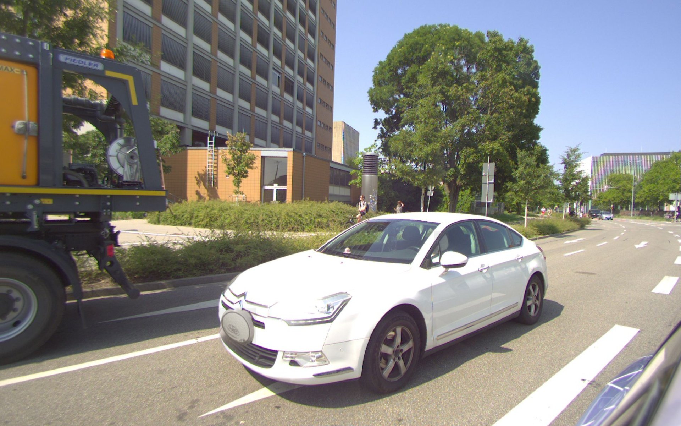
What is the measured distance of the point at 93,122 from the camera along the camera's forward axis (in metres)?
5.57

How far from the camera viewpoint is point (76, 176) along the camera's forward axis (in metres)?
5.42

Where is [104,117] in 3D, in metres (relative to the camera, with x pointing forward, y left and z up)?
(5.26, 3.45, 1.32)

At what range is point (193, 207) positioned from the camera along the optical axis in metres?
18.9

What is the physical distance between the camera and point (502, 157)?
29.5 metres

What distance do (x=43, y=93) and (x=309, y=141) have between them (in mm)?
52000

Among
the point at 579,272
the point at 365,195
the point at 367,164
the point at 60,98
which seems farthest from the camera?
the point at 367,164

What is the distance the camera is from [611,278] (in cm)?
786

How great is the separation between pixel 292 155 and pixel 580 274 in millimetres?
19712

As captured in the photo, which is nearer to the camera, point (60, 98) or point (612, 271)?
point (60, 98)

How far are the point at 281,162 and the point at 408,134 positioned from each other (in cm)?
1741

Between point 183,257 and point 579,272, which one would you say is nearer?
point 183,257

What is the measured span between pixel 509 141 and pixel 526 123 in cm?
514

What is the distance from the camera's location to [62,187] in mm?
3592

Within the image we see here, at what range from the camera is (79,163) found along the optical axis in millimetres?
5483

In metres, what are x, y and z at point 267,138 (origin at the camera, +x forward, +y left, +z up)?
(43.95, 8.56, 8.41)

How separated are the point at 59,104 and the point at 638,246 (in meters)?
20.6

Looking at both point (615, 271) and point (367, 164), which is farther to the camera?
point (367, 164)

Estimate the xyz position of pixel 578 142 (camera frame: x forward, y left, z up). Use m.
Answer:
(29.15, -20.08, 5.29)

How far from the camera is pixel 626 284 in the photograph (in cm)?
720

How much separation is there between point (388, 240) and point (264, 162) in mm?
22448

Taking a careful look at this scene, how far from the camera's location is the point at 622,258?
11.3 metres

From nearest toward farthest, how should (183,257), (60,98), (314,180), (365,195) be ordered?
(60,98) → (183,257) → (365,195) → (314,180)
